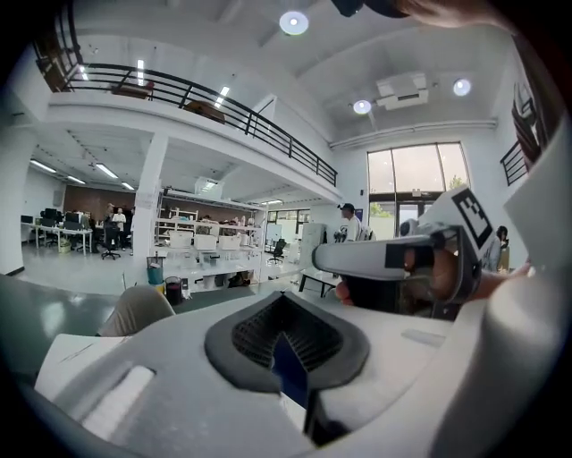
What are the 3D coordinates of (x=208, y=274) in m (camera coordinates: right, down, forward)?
(-1.251, 0.786, 1.999)

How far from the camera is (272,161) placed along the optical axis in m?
2.62

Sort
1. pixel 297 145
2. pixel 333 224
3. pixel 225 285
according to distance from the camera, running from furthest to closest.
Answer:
pixel 333 224
pixel 297 145
pixel 225 285

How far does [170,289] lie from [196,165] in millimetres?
2788

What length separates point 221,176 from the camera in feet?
10.79

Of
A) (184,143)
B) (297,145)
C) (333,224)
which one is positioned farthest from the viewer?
(333,224)

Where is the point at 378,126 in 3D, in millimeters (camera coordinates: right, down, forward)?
(3292, -3508, 3492)

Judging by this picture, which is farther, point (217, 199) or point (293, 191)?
point (293, 191)

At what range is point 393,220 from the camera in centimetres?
366.1

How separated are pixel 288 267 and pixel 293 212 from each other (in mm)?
2772

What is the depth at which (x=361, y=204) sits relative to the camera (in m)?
4.25

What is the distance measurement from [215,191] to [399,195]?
5.10m

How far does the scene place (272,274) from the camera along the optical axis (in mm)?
3928

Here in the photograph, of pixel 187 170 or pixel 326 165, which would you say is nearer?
pixel 187 170

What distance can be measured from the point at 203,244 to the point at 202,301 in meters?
0.84

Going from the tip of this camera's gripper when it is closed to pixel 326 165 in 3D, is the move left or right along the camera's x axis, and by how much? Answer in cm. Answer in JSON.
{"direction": "right", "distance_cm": 148.0}

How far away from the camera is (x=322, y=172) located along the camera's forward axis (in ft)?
14.15

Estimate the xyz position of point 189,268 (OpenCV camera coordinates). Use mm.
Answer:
(-1619, 716, 1964)

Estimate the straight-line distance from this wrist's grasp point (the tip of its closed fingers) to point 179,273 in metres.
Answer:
2.41

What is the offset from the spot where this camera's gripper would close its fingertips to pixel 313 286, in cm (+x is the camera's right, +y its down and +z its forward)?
(63.3, 127.6, 269.7)

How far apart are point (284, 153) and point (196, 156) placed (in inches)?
80.81

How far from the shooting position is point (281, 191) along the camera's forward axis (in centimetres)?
440.4

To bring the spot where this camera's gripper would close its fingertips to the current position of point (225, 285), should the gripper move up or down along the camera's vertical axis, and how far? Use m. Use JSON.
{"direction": "down", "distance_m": 1.139}

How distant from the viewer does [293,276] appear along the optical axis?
3.52m

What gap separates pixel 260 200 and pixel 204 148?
373.4cm

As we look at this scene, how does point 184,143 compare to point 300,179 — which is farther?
point 300,179

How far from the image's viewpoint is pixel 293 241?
6.35m
